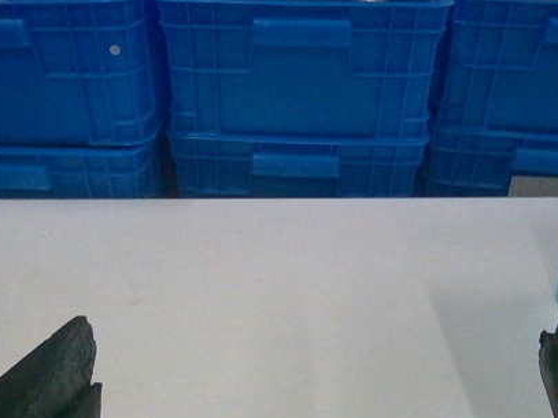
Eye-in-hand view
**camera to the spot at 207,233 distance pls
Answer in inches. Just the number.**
22.5

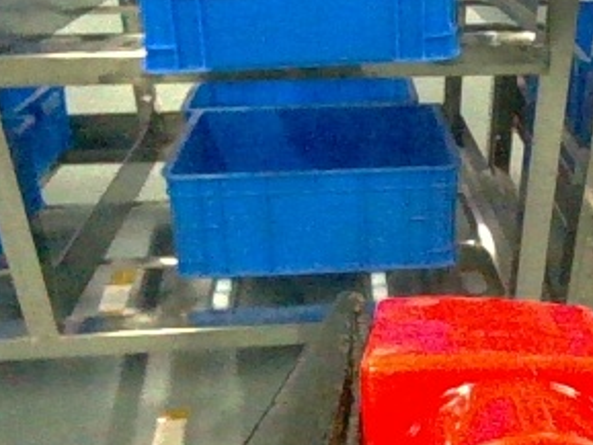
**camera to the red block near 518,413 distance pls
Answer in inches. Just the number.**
3.0

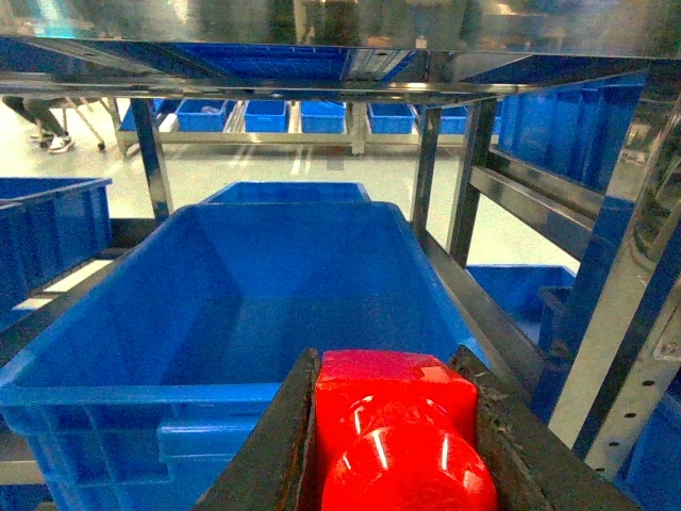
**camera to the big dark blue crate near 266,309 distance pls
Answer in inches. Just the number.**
26.9

